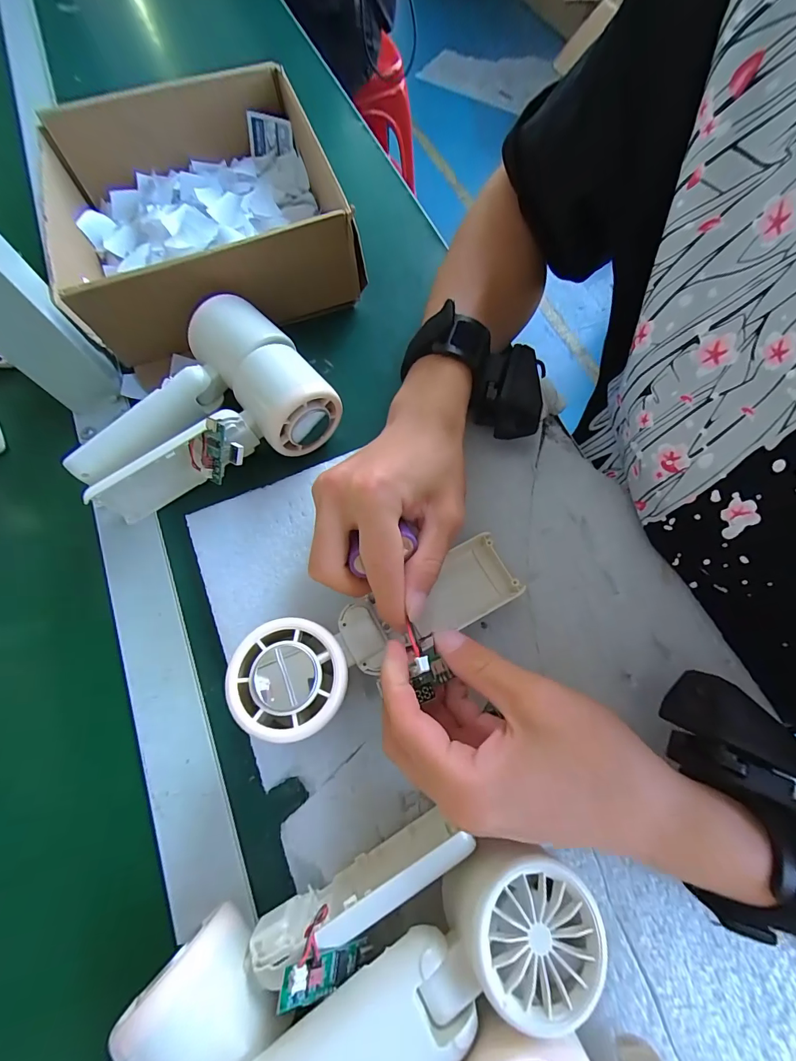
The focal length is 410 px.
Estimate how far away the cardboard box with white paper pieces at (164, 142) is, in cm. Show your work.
Opposite edges: (49, 277), (353, 211)
Actual span ≈ 25.6 cm
Span in pixels = √((353 − 49)² + (277 − 211)²) = 311 px
Depth = focal length × actual span ÷ span in pixels = 410 × 25.6 ÷ 311 = 33.7 cm
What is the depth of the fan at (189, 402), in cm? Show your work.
Opposite edges: (289, 337), (128, 523)
Actual span ≈ 16.5 cm
Span in pixels = √((289 − 128)² + (523 − 337)²) = 246 px
Depth = focal length × actual span ÷ span in pixels = 410 × 16.5 ÷ 246 = 27.5 cm
